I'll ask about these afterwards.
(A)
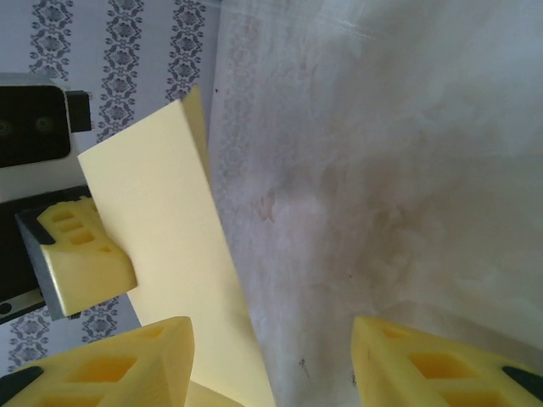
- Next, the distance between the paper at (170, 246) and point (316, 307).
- 9.2 centimeters
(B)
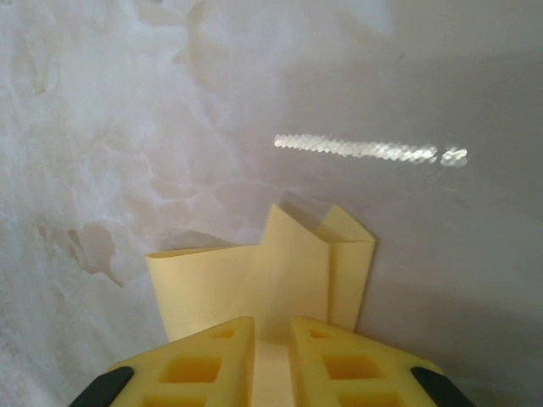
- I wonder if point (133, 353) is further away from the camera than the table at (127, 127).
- yes
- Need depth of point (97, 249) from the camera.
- 14.6 centimeters
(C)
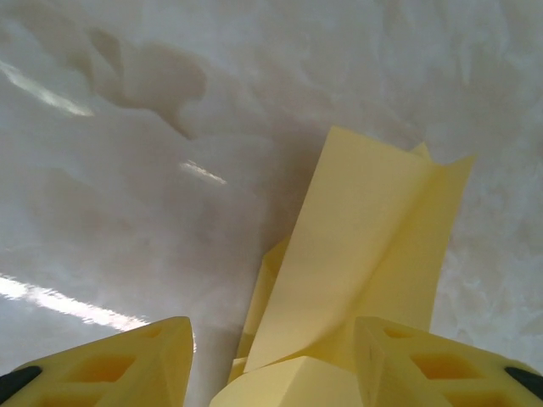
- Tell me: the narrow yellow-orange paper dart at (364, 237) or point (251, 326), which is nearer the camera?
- the narrow yellow-orange paper dart at (364, 237)
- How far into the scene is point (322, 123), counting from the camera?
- 14.0 centimeters
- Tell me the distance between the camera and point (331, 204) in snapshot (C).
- 11.6 centimeters
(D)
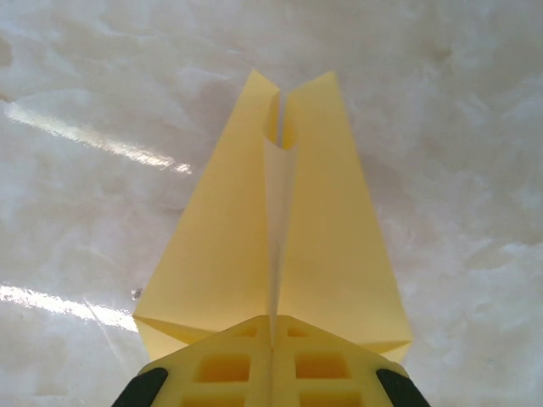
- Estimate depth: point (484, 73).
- 17.5 centimeters
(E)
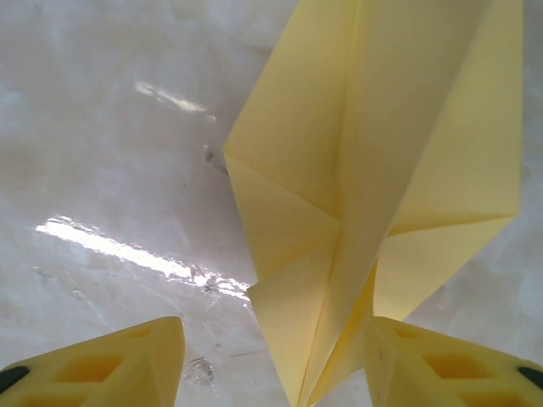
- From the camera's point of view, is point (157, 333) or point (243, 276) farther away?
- point (243, 276)
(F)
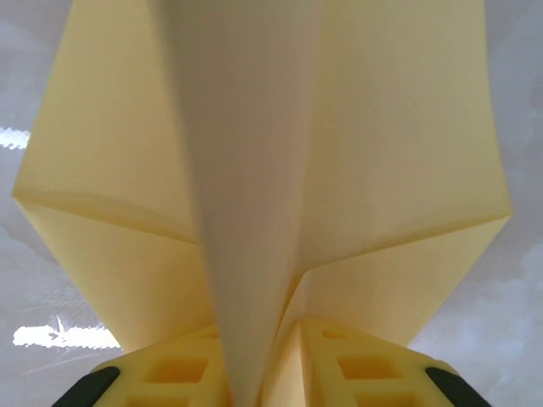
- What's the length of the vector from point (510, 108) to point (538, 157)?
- 1.7 centimeters
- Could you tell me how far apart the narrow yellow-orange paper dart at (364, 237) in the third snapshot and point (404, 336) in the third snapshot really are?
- 4.8 centimeters
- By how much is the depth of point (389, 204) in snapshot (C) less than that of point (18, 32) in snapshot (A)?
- 53.3 centimeters
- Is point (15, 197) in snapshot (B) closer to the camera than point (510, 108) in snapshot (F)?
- no
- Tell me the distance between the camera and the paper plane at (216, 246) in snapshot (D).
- 15.7 centimeters
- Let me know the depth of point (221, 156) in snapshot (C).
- 12.9 centimeters
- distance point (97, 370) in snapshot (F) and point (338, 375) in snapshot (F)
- 4.6 centimeters
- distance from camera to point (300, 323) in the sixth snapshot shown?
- 8.8 centimeters
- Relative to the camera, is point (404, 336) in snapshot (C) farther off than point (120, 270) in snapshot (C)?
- no
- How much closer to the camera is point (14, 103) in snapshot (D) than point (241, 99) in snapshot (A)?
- 27.7 centimeters
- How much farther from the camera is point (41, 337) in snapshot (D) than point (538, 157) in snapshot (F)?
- 6.8 centimeters
